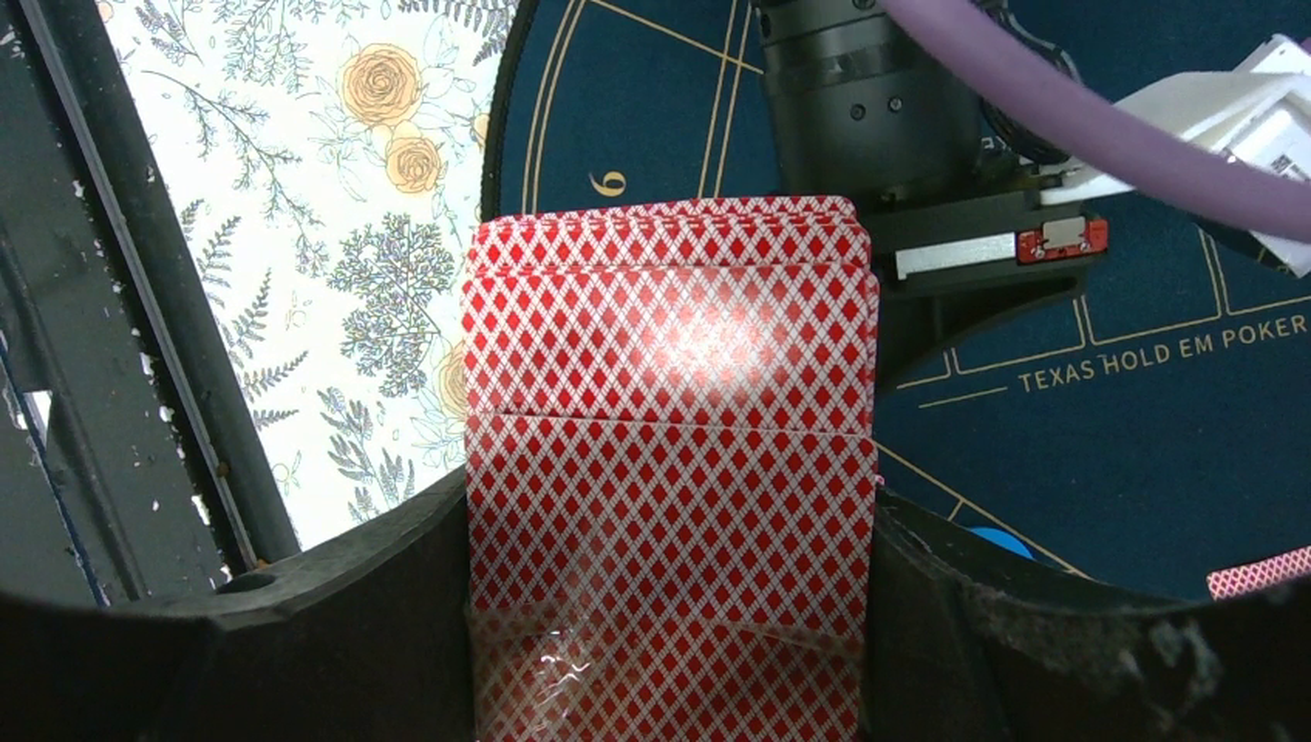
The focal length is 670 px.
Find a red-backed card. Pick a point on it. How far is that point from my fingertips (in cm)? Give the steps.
Where the fingertips would meet: pixel (658, 461), depth ≈ 14.9 cm
Red-backed card: pixel (698, 347), depth ≈ 10.2 cm
Ahead = object depth - fingertip depth = 10.2 - 14.9 = -4.7 cm
Right of the fingertips ≈ 0.6 cm
Down from the fingertips ≈ -2.3 cm
Straight-line distance = sqrt(ahead^2 + right^2 + down^2) = sqrt((-4.7)^2 + 0.6^2 + (-2.3)^2) = 5.3 cm
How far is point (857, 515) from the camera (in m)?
0.100
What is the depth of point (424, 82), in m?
0.313
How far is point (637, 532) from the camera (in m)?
0.103
